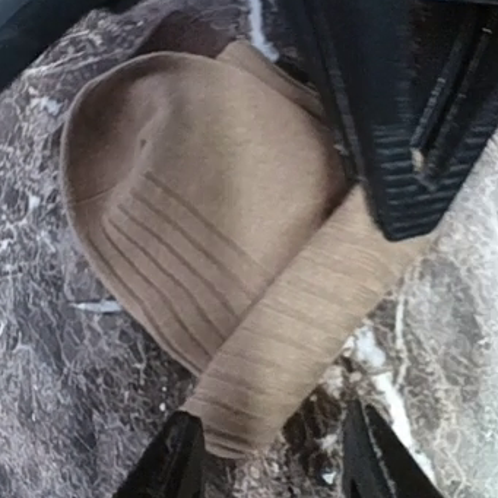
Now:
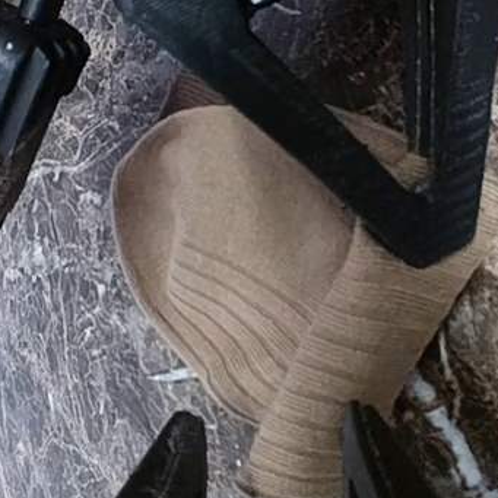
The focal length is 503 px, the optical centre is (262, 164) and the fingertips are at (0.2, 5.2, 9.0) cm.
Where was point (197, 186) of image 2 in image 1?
[175, 124]
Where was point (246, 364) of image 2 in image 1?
[189, 303]
